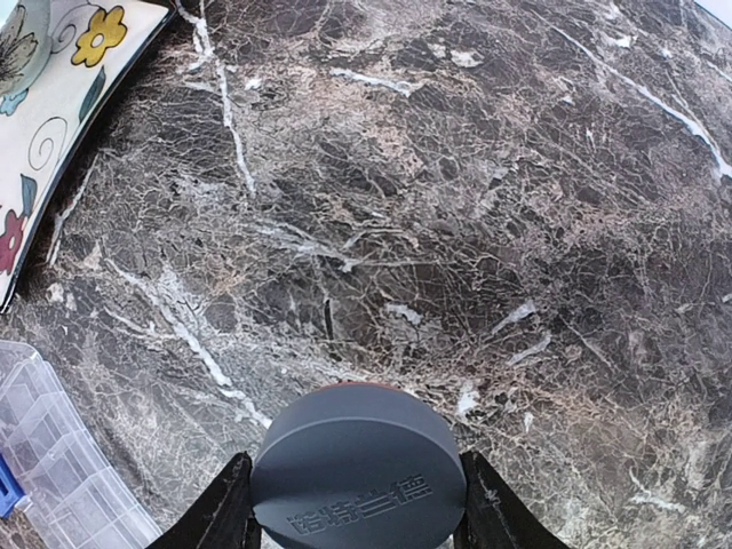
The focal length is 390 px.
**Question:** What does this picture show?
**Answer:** A gripper holds a round grey object with raised characters on it above a dark, white-veined marble-look surface, with part of a floral-patterned tray and a clear plastic container at the left.

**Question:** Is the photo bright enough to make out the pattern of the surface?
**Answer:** Yes, the lighting is bright enough to show the surface's veins clearly.

**Question:** the spot at (509, 379) further than 9cm from cam
(Y/N)
**Answer:** Y.

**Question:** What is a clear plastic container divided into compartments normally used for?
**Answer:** It is normally used for storing and sorting small items.

